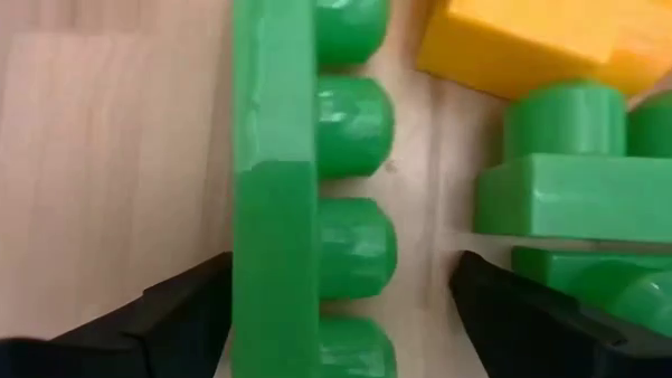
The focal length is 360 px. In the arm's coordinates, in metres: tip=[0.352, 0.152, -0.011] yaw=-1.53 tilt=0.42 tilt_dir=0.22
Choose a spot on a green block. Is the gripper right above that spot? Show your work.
Green block: pixel (618, 281)
Spot straight below the gripper: (350, 265)
Offset right in the picture ≈ 0.057 m
Offset up in the picture ≈ 0.001 m
Picture right, in the arm's axes = (cos(yaw), sin(yaw)) = (cos(-1.53), sin(-1.53)) = (0.041, -0.999)
Picture up, in the arm's axes = (-sin(yaw), cos(yaw)) = (0.999, 0.041)
Move = offset right × picture right + offset up × picture up = 0.057 × (0.041, -0.999) + 0.001 × (0.999, 0.041) = (0.003, -0.057) m
Goal = tip + move = (0.352, 0.152) + (0.003, -0.057) = (0.355, 0.095) m
Length of the move = √(0.003² + (-0.057)²) = 0.057 m
Lined up (within 0.02 m)? 0.057 ≥ 0.02, so no
